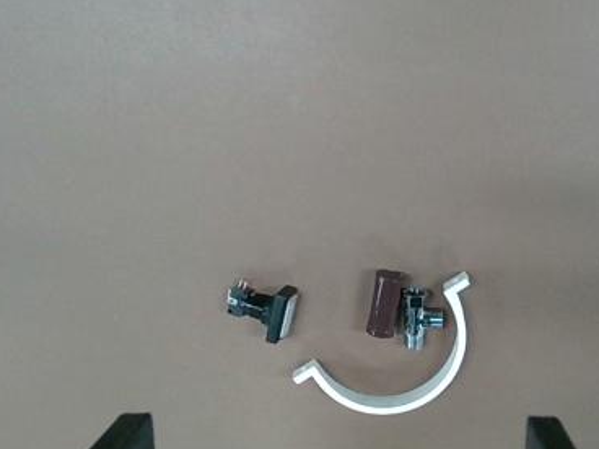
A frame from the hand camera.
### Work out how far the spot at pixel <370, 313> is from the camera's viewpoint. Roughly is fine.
about 60 centimetres

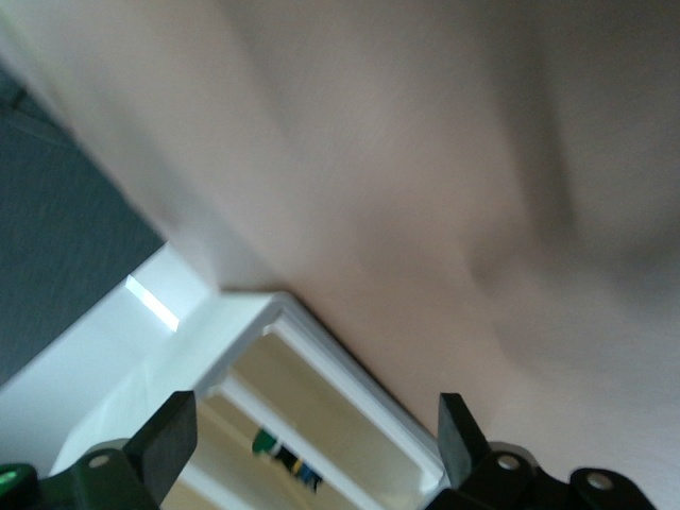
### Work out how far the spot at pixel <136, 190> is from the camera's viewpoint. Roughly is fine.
about 52 centimetres

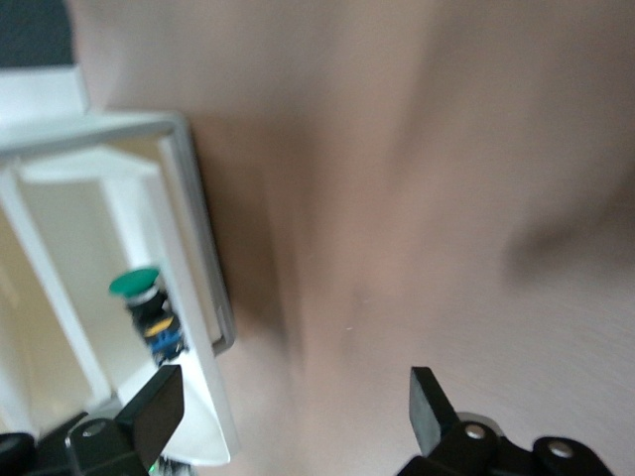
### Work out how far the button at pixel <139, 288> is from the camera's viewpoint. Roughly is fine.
about 31 centimetres

